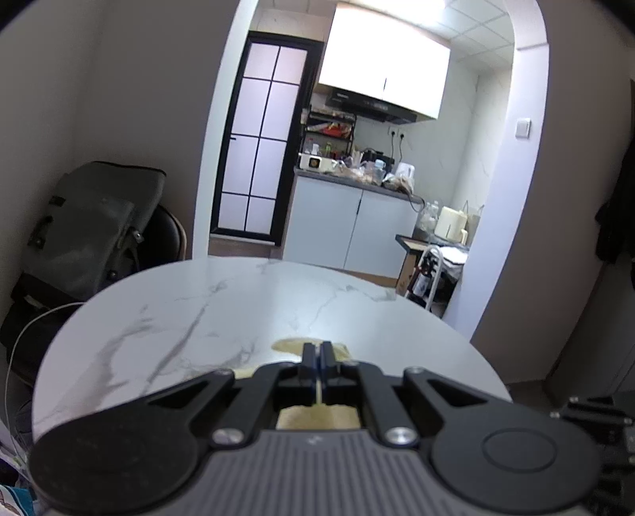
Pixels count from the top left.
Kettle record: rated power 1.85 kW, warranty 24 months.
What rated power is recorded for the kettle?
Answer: The kettle's recorded rated power is 1.85 kW.
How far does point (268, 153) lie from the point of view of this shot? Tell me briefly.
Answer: I'd say 2.38 m.
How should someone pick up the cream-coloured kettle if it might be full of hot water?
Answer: By its handle, keeping it upright.
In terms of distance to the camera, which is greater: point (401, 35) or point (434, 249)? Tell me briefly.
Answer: Farther: point (401, 35)
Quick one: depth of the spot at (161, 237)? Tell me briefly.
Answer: The depth is 0.72 m.
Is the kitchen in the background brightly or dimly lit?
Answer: The kitchen is brightly lit, with its upper cabinets looking almost washed out.
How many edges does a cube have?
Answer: Twelve edges.
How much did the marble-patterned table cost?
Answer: The photo doesn't show what the table cost, so I can't tell.
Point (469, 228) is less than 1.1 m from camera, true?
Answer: no
